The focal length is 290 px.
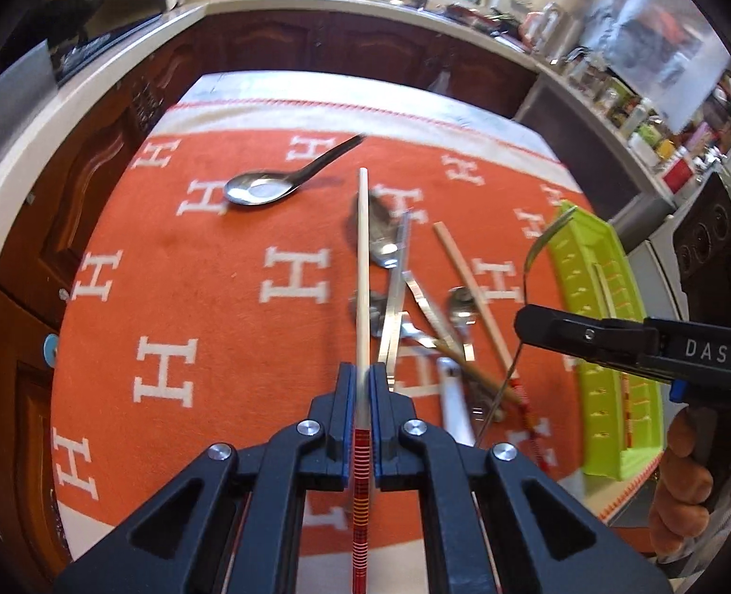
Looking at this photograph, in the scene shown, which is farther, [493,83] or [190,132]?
[493,83]

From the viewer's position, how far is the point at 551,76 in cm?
61.7

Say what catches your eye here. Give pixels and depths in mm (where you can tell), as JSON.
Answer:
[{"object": "orange cloth", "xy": [220, 287], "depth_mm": 186}, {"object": "pale wooden chopstick", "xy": [363, 259]}, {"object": "lime-green plastic tray", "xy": [603, 287], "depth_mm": 284}]

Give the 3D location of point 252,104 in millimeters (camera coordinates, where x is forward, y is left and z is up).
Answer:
(293, 144, 245)

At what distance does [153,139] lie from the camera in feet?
0.77

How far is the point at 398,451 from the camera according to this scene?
0.247 feet

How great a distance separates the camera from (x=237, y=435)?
149mm

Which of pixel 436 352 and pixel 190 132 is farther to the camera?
pixel 190 132

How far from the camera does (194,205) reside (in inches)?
8.27

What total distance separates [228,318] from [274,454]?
0.13 metres

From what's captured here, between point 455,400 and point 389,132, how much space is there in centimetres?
30.0

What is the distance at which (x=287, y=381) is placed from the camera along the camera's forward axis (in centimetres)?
17.1

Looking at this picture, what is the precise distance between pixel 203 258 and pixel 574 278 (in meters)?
0.34

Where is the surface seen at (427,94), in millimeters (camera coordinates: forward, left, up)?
(412, -109, 353)

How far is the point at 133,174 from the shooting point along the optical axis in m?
0.21

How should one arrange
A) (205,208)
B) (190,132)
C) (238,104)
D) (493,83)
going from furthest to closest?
1. (493,83)
2. (238,104)
3. (190,132)
4. (205,208)

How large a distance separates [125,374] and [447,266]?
0.859 ft

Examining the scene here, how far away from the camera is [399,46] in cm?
63.6
